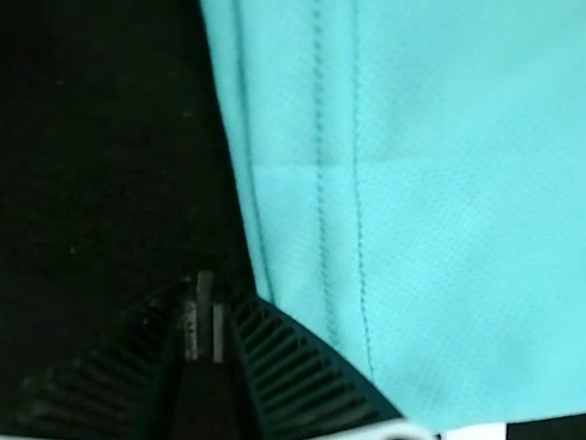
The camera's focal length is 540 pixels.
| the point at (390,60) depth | 0.13 m. |
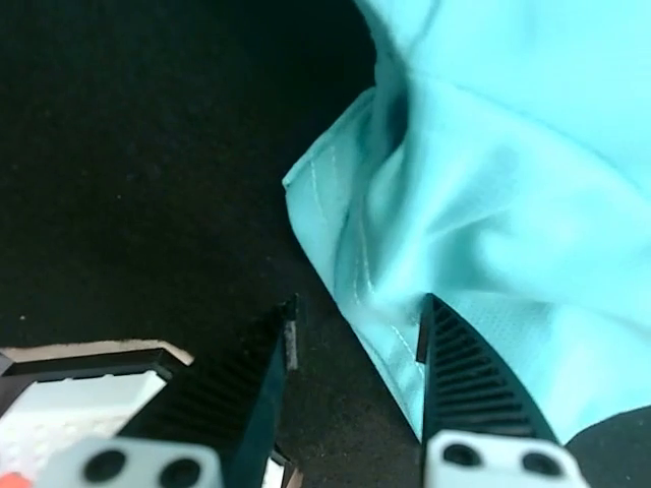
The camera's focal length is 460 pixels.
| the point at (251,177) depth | 0.13 m. |
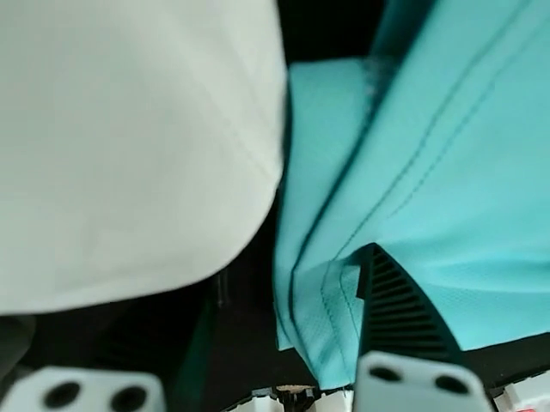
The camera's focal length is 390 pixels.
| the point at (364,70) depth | 0.09 m. |
